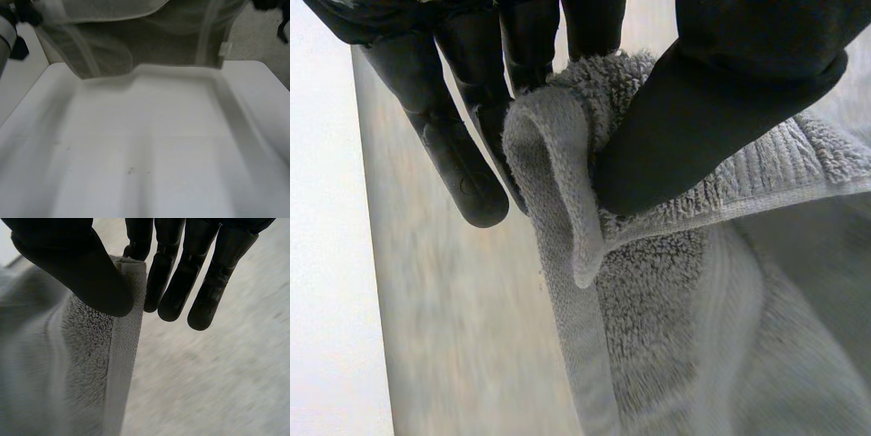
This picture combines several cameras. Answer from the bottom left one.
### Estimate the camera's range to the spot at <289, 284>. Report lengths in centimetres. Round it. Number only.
61

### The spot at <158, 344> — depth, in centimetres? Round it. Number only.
58

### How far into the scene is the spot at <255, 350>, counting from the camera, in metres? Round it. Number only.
0.53

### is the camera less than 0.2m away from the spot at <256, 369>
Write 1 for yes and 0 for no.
0

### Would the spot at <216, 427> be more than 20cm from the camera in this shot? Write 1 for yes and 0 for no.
1

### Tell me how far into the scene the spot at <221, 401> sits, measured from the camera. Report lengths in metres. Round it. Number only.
0.49

